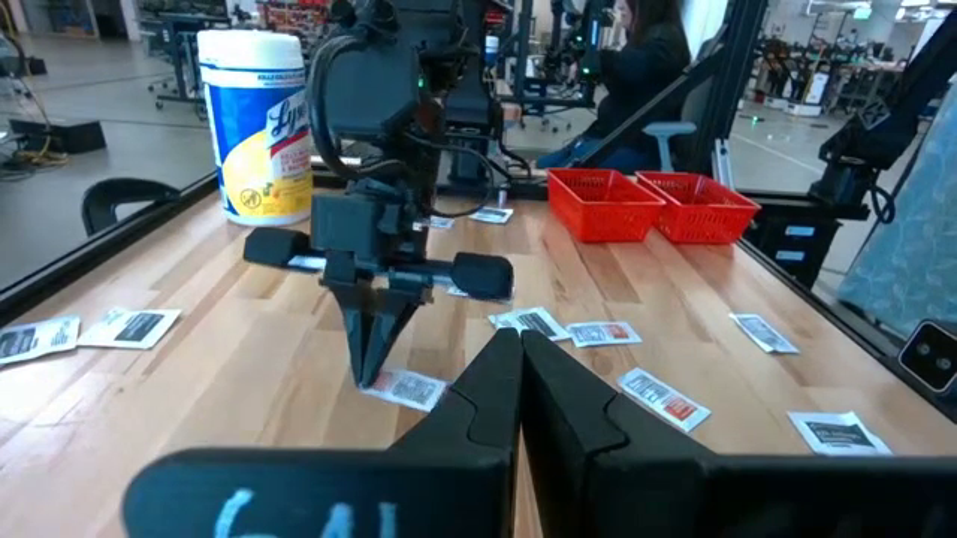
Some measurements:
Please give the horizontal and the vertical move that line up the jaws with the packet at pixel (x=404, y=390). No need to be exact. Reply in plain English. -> It needs 67 mm to the left and 141 mm down.
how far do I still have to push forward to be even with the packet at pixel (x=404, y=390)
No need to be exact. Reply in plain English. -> It's 200 mm.
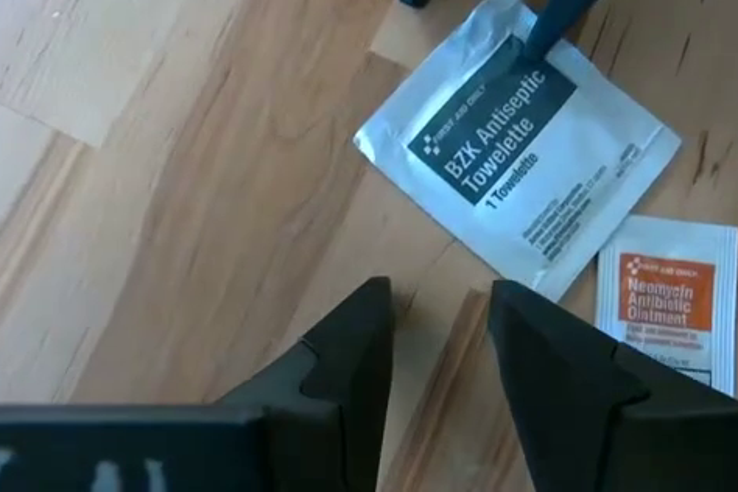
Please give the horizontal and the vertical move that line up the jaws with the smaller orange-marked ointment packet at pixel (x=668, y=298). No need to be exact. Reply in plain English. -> It needs 46 mm to the right and 3 mm up.
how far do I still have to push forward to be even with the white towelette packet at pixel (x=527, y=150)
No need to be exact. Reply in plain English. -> It's 12 mm.
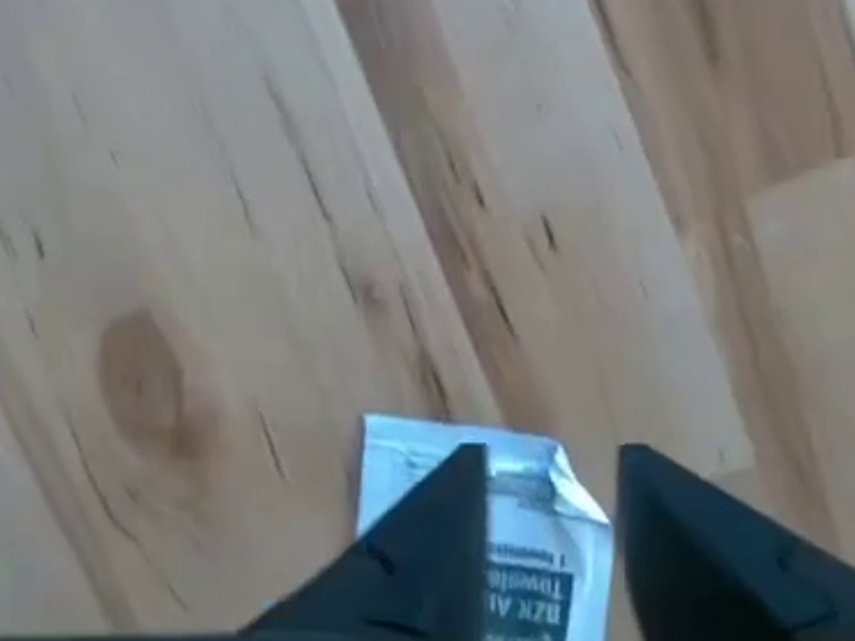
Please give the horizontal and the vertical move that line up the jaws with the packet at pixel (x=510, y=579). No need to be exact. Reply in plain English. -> It needs 7 mm to the left and 39 mm down.
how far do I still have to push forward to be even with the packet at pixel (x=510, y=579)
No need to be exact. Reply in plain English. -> It's 26 mm.
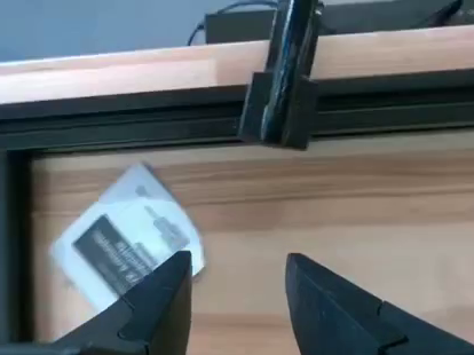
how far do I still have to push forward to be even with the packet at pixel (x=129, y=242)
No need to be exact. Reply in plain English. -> It's 42 mm.
